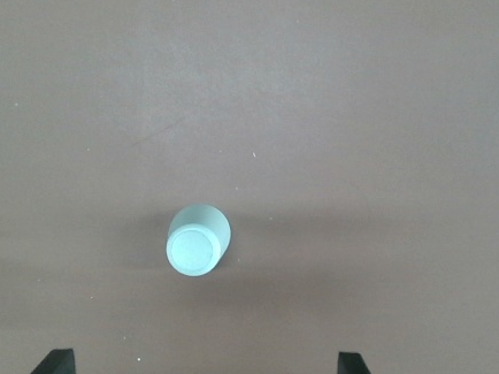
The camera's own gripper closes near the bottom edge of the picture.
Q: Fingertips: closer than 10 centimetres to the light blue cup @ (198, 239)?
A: No
